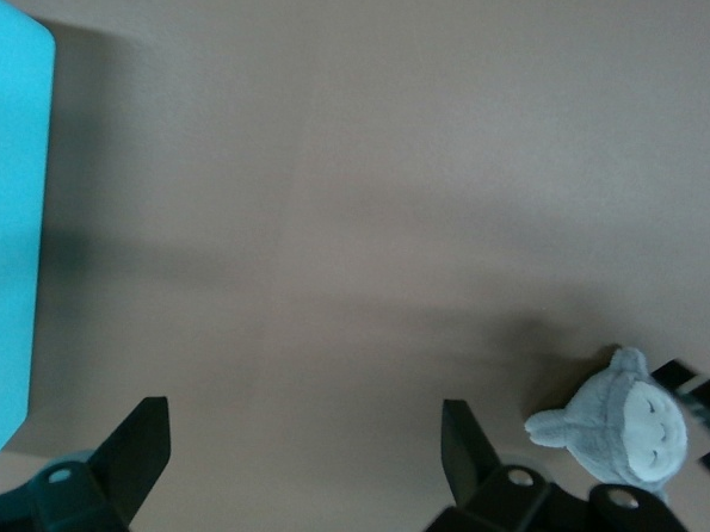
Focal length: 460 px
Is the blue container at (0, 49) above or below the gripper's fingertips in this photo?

above

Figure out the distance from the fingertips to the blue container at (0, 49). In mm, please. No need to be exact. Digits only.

255

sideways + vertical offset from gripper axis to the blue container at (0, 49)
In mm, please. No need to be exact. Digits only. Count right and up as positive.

(-170, 163)

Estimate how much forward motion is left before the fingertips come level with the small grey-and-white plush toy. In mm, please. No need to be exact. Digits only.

168

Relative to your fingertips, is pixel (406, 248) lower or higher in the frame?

higher

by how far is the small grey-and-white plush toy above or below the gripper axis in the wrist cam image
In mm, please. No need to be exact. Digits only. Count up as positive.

-83

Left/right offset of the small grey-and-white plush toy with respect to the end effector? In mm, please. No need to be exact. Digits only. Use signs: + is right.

224

